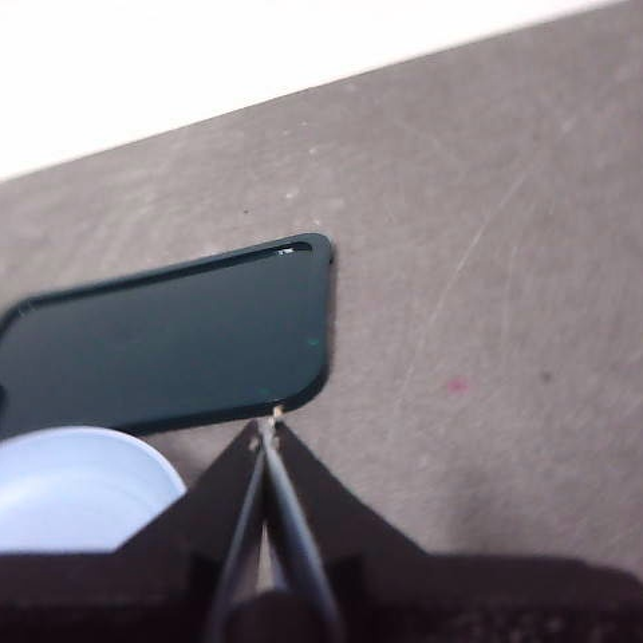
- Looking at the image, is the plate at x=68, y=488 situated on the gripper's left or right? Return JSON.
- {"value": "left"}
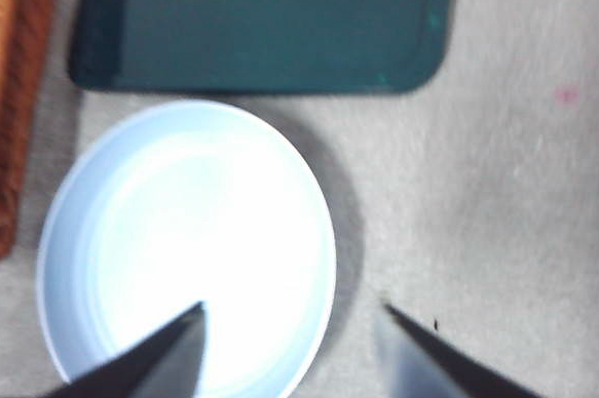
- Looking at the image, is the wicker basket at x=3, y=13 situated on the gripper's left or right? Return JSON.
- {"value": "left"}
